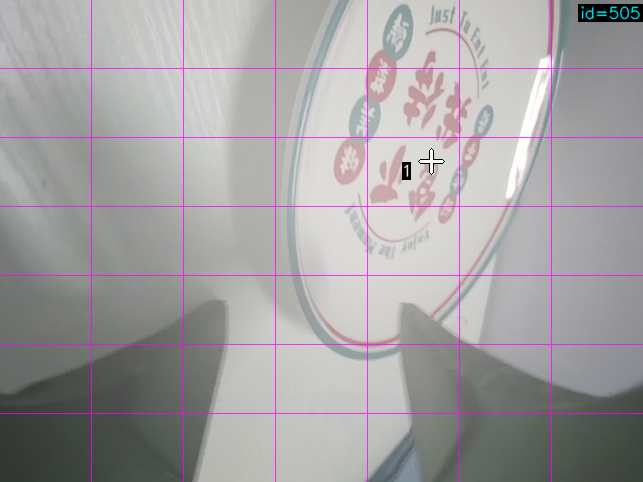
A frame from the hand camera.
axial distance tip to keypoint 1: 9 cm
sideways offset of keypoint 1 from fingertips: 6 cm to the right
